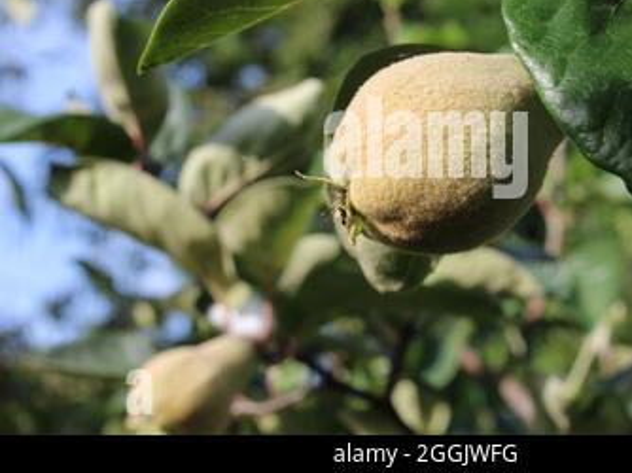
what is distance between the fuzzy yellow fruit at x=434, y=178 and the surface at x=343, y=195
Answer:
The straight-line distance between the fuzzy yellow fruit at x=434, y=178 and the surface at x=343, y=195 is 4.0 cm.
Is the fuzzy yellow fruit at x=434, y=178 at a shallower depth than the surface at x=167, y=383? (yes/no)
Answer:
yes
Compute the depth of the surface at x=491, y=127 in camera coordinates.
Answer:
The z-distance from the camera to the surface at x=491, y=127 is 54.9 cm.
What's the distance to the surface at x=502, y=112 from the camera position?
Answer:
Relative to the camera, the surface at x=502, y=112 sits at a depth of 55.3 cm.
how far away is the surface at x=502, y=112 from the surface at x=167, y=383
Answer:
A straight line from the surface at x=167, y=383 to the surface at x=502, y=112 would be 27.2 cm long.
Range to the surface at x=343, y=195?
Answer:
By my estimate, the surface at x=343, y=195 is 57.8 cm from the camera.
